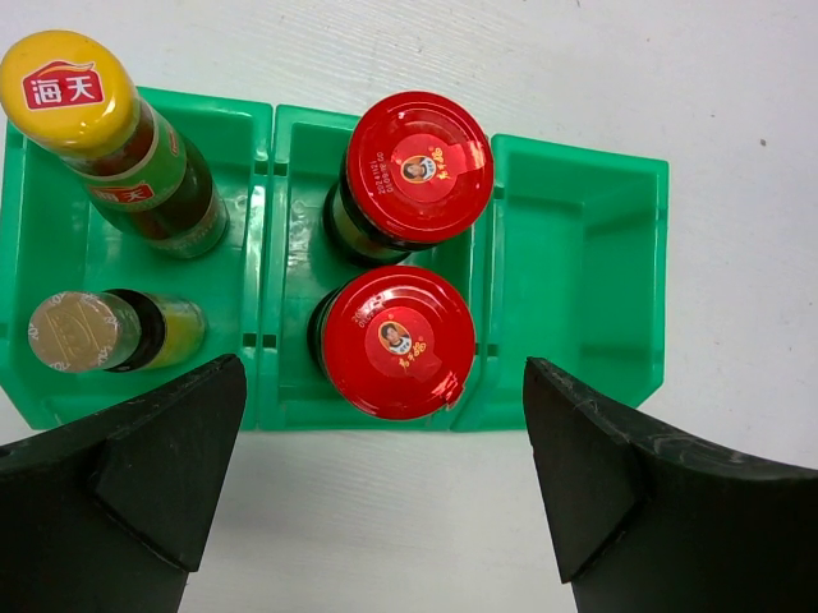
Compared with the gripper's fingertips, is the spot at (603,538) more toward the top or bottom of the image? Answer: Bottom
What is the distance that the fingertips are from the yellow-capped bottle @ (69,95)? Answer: 114 mm
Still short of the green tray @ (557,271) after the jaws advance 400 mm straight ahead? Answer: No
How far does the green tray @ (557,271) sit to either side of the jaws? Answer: 124 mm right
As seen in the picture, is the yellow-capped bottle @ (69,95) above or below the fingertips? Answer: Above
